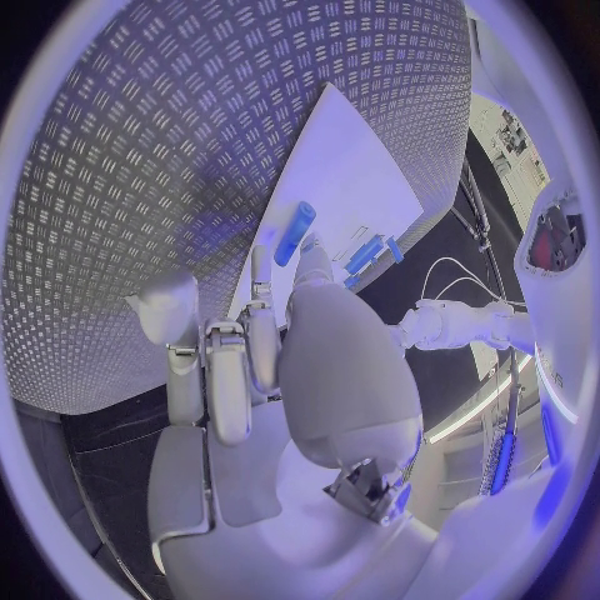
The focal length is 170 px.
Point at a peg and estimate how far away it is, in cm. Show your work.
Pixel: (295, 233)
Opposite edges: (279, 265), (309, 205)
Apparent size = √((309 - 279)² + (265 - 205)²) = 67 px
Physical size ≈ 4.9 cm
Distance from the camera = focal length · physical size / apparent size = 170 · 4.9 / 67 = 12.4 cm
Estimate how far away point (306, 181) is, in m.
0.106
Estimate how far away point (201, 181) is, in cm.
7.4
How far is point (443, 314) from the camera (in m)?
0.356
